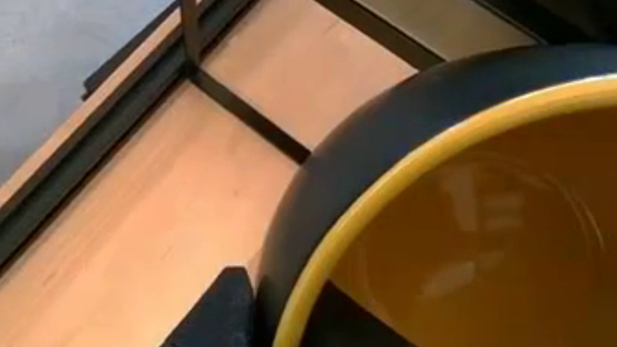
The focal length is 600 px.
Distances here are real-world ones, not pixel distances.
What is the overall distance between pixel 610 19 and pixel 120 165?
246mm

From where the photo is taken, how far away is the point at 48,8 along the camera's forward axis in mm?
1291

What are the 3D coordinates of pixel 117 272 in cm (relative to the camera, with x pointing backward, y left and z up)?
(-31.0, 10.3, -5.3)

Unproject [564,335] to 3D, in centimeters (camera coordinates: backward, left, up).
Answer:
(-14.7, -5.7, -3.7)

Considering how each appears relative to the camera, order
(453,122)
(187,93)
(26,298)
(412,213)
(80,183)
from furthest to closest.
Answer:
(187,93) → (80,183) → (26,298) → (412,213) → (453,122)

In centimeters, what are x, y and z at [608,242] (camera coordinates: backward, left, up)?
(-14.2, -6.5, -1.5)

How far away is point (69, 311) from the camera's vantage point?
0.298 meters

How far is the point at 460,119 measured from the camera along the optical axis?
8.2 cm

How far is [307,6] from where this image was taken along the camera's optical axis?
0.390 m

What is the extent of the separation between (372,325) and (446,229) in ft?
0.215

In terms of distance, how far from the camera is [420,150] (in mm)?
81

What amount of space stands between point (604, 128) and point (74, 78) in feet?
4.114

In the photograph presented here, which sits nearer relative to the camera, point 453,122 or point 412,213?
point 453,122

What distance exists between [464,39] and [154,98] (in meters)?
0.189

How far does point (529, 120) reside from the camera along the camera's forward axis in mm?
83

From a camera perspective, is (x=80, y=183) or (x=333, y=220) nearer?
(x=333, y=220)

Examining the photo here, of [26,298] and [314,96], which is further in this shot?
[314,96]

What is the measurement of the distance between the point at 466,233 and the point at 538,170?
0.81 inches

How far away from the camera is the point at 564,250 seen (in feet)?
0.479

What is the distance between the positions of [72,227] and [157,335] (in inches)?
2.98

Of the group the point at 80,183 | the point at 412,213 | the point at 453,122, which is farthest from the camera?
the point at 80,183

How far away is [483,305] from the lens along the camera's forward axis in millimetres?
148

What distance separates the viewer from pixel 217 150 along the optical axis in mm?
344
